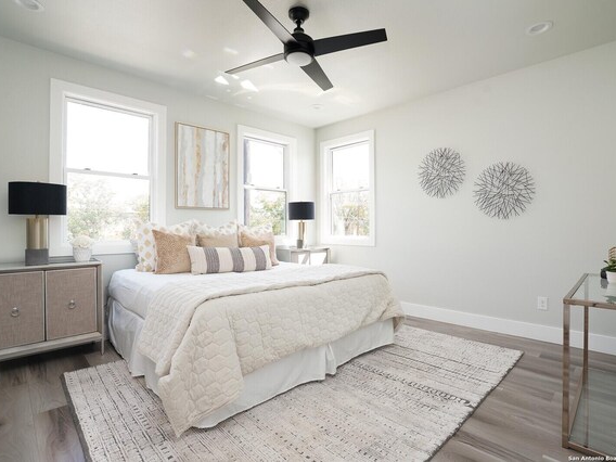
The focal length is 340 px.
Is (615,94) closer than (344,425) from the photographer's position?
No

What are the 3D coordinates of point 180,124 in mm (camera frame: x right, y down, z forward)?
(-1445, -1214, 3890)

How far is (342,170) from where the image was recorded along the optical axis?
16.9 ft

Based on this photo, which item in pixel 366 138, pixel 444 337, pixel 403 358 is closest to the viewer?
pixel 403 358

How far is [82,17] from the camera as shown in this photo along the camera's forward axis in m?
2.60

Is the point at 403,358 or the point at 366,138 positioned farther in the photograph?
the point at 366,138

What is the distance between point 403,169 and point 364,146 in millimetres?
798

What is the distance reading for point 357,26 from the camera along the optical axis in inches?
105

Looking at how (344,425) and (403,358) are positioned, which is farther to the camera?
(403,358)

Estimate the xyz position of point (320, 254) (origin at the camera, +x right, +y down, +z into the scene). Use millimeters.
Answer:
(183, 337, 4888)

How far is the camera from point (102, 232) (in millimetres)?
3433

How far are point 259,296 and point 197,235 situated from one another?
166cm

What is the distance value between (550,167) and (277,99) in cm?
303

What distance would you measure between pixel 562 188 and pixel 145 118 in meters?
4.27

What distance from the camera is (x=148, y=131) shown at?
12.3ft

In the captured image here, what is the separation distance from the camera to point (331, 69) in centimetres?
338

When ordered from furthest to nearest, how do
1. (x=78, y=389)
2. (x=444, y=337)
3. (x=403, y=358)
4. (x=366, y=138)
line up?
(x=366, y=138) → (x=444, y=337) → (x=403, y=358) → (x=78, y=389)

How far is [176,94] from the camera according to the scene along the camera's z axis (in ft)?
12.7

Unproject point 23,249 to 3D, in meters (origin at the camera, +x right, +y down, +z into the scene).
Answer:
(-2.46, 0.16, 2.99)

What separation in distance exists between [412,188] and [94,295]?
3.56 m

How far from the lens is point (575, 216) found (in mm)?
3053

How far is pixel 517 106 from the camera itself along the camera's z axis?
337 cm

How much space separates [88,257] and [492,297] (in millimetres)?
3985
